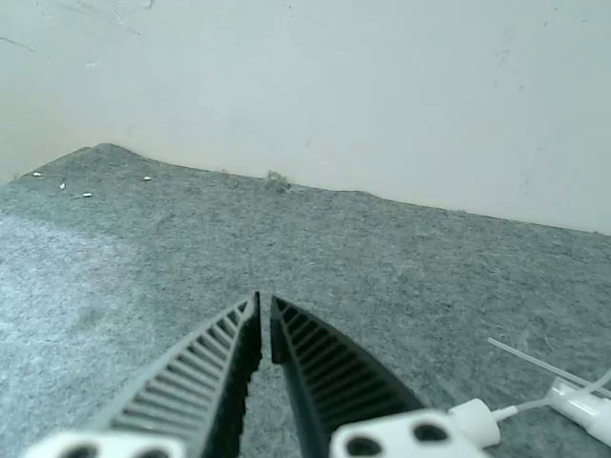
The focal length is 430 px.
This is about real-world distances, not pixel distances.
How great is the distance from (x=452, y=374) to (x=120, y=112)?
0.496 metres

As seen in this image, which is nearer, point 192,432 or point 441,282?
point 192,432

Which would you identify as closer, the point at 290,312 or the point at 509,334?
the point at 290,312

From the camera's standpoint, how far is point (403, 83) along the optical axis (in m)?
0.452

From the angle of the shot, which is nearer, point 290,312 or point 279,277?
point 290,312

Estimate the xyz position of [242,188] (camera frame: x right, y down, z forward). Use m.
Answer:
(-0.065, -0.046, 0.528)

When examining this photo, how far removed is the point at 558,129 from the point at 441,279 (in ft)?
0.639

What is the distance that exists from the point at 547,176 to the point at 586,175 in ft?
0.120

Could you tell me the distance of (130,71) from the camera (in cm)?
52.9

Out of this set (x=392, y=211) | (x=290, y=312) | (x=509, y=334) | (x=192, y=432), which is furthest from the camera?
(x=392, y=211)

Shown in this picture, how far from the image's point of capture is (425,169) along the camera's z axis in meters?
0.504

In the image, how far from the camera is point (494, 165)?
1.573 feet

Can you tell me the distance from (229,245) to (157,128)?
0.735 ft

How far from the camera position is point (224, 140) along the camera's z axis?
55.4 cm

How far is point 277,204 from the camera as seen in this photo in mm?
507

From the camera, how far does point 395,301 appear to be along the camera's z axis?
1.277 ft

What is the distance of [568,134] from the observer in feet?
1.438

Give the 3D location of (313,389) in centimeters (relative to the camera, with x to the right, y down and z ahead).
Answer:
(0.4, 3.4, 9.1)

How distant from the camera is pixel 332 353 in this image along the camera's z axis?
10.1 cm

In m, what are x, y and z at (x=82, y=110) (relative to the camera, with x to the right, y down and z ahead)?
(-0.286, -0.155, 0.583)

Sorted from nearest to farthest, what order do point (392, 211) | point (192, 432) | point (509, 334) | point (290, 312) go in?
point (192, 432), point (290, 312), point (509, 334), point (392, 211)

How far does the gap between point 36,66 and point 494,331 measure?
609mm

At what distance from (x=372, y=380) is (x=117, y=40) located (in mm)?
536
